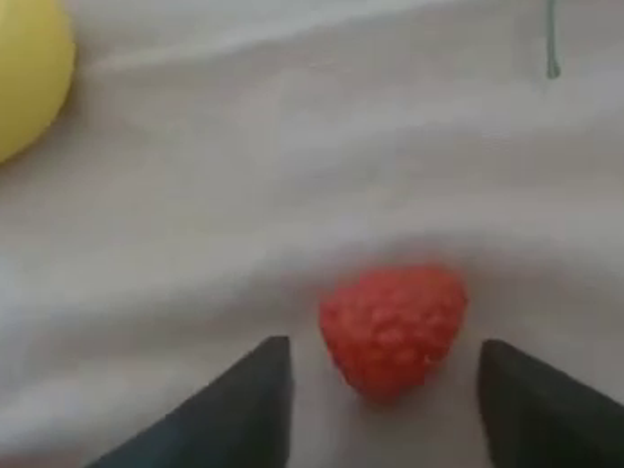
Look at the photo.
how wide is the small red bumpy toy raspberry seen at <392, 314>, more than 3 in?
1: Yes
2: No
2
